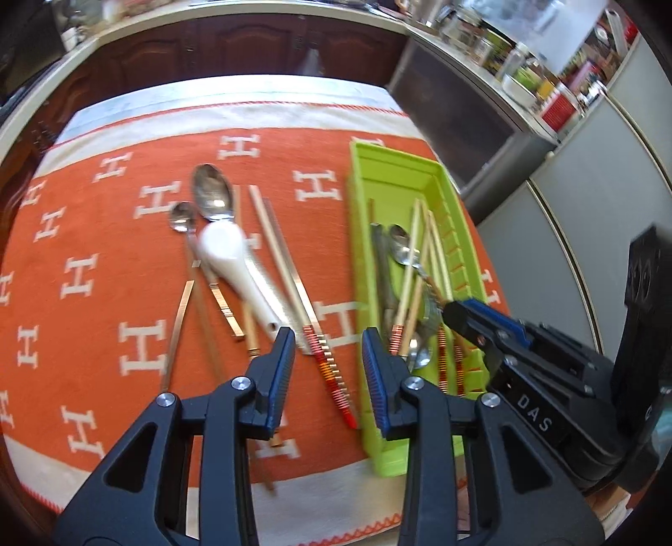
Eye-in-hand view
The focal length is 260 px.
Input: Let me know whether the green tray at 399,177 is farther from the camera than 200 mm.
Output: Yes
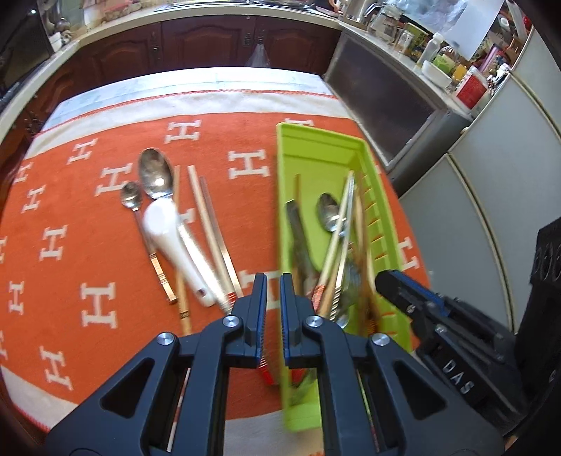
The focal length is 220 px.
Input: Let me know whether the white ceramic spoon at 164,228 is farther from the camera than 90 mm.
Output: Yes
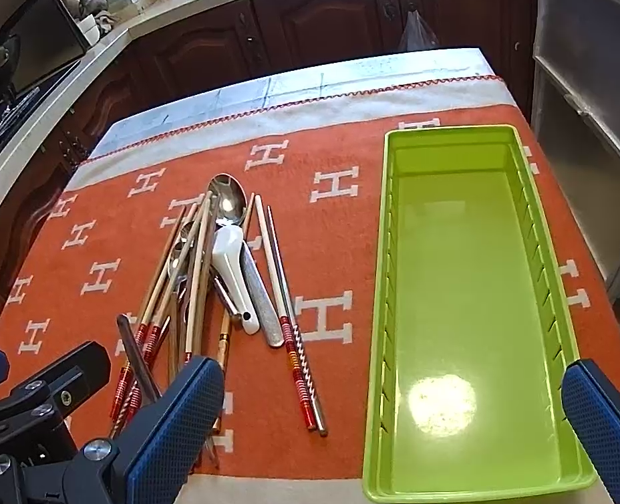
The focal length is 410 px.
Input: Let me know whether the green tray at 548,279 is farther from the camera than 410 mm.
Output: No
